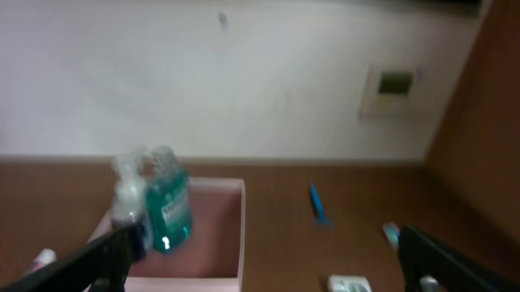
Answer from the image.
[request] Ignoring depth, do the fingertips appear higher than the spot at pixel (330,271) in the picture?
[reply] yes
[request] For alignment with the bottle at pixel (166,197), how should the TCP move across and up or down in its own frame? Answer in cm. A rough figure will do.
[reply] 13 cm to the left; 15 cm down
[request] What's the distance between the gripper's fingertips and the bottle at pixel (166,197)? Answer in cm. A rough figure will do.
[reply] approx 32 cm
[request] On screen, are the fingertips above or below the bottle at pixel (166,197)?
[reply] below
